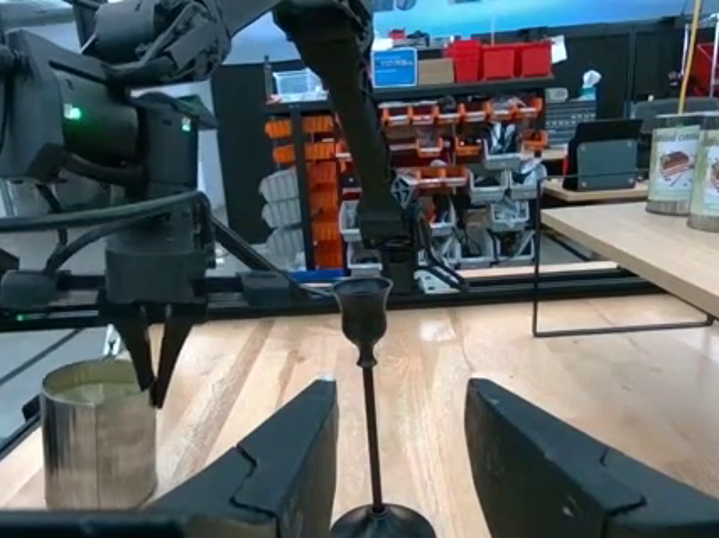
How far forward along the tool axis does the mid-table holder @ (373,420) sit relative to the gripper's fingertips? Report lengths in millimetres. 161 millimetres
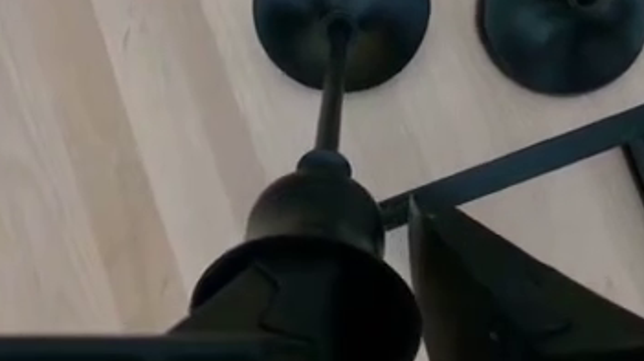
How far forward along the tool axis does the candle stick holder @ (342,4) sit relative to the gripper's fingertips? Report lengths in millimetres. 126 millimetres
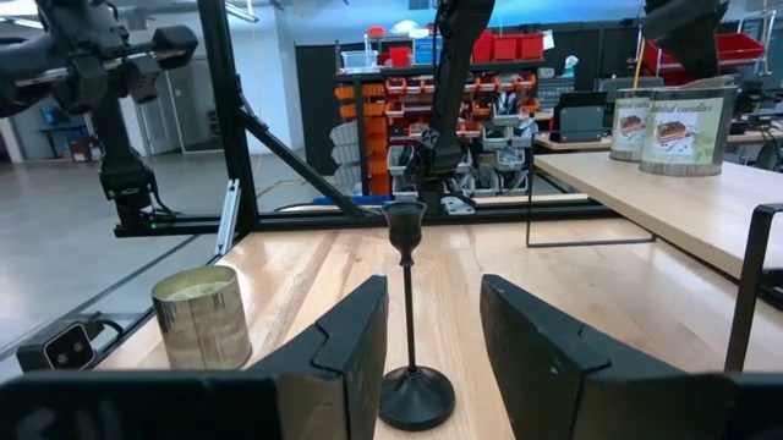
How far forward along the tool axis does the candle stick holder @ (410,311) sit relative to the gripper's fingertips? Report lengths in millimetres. 161 millimetres
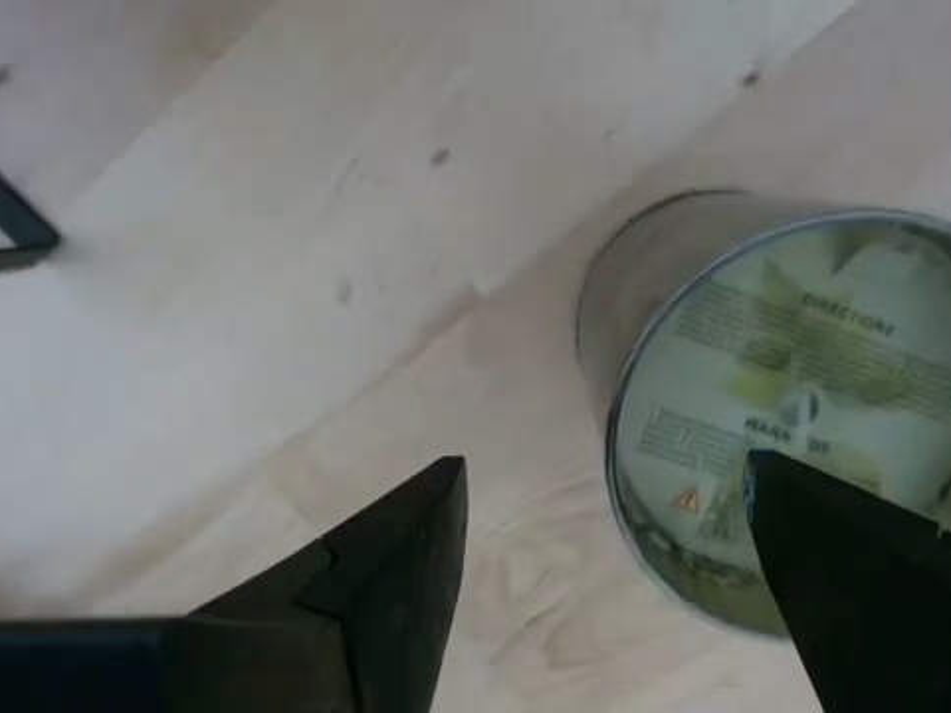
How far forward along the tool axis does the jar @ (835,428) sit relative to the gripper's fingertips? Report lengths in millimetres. 15 millimetres
